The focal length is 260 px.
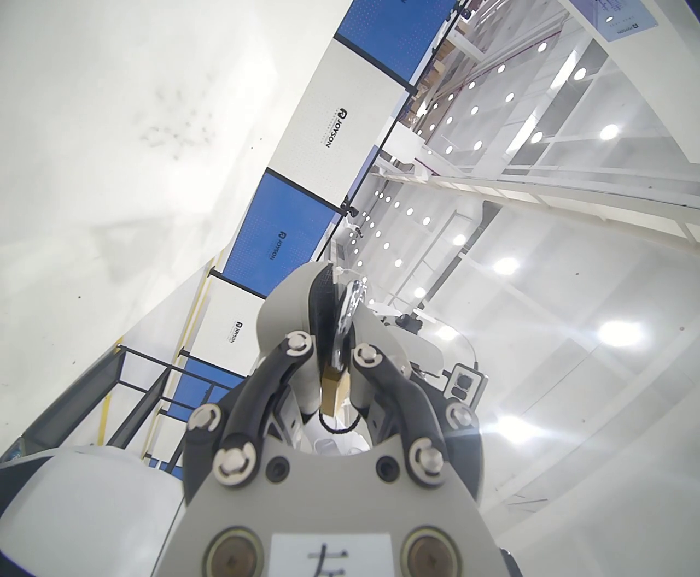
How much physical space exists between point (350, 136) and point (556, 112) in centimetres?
966.8

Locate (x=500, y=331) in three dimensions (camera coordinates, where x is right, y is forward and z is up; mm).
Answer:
(4743, 7627, -1246)

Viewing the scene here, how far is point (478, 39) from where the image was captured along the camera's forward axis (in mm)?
11017

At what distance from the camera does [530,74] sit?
28.877ft

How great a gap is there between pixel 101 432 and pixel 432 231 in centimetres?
1093.5

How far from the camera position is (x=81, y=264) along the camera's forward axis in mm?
184

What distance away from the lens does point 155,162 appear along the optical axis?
0.196 meters

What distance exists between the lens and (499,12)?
1020.7 centimetres

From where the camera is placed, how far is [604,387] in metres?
5.209

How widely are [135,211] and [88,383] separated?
6.996ft

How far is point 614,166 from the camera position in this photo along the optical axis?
595.4 centimetres

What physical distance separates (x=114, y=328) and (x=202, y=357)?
4.591m

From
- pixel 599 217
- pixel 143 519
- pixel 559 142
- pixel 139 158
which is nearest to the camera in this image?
pixel 139 158

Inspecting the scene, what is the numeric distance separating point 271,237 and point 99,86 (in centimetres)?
329.5

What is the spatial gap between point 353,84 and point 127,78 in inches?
121.13

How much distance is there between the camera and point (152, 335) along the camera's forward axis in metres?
2.640

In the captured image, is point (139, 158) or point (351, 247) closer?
point (139, 158)

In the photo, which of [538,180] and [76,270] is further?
[538,180]

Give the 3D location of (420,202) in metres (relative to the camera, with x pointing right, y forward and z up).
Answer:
(3.613, 11.634, 3.891)

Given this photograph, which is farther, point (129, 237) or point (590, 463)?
point (590, 463)

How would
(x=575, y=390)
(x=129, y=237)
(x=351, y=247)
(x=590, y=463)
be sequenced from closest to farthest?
(x=129, y=237), (x=590, y=463), (x=575, y=390), (x=351, y=247)

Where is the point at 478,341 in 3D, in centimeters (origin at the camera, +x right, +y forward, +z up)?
(430.7, 805.7, -161.7)

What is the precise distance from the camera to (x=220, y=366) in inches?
170.82
